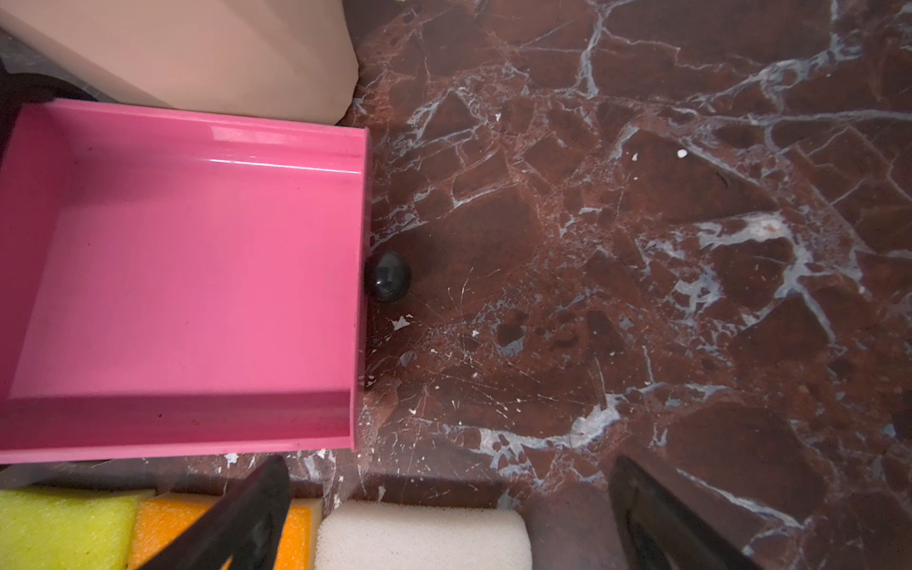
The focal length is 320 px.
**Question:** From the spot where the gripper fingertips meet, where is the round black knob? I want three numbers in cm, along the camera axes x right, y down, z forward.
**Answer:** (-3.4, -5.9, 9.0)

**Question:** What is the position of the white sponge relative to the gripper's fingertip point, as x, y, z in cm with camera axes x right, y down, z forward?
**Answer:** (-3.9, 7.1, 7.4)

